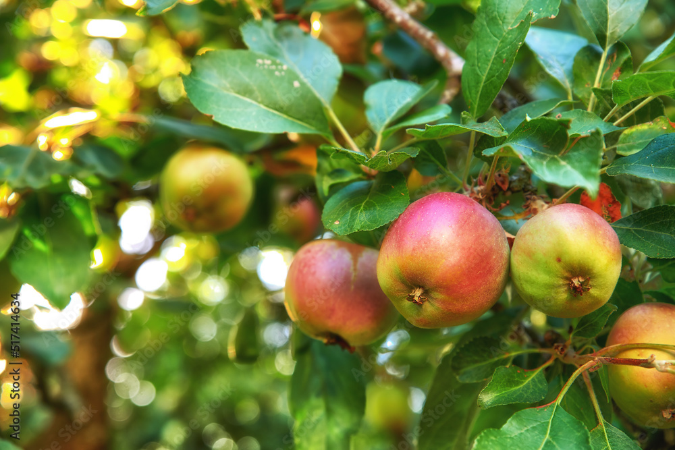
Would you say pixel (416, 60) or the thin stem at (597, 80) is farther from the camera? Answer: Pixel (416, 60).
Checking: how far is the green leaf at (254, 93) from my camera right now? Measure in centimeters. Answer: About 34.9 centimeters.
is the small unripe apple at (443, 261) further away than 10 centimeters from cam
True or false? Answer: True.
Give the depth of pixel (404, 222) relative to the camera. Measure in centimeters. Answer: About 28.7 centimeters.
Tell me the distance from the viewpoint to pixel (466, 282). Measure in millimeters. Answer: About 275 millimeters.
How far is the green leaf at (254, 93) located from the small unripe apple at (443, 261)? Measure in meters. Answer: About 0.146 meters.
